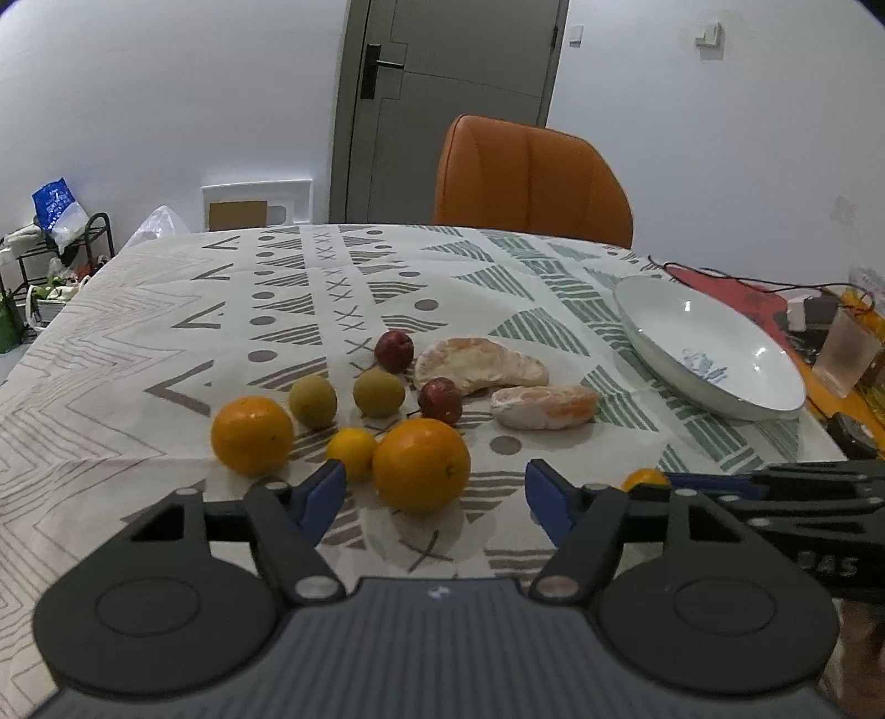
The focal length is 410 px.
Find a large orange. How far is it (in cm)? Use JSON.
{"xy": [421, 465], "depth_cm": 16.0}
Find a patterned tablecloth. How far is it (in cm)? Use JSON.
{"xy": [166, 332], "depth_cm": 24.8}
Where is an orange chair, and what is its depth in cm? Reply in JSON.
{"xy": [531, 183], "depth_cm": 77.2}
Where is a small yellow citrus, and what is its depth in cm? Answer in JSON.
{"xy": [353, 452], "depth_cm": 17.5}
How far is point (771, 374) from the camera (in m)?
0.29
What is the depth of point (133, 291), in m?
0.29
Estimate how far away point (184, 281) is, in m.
0.31
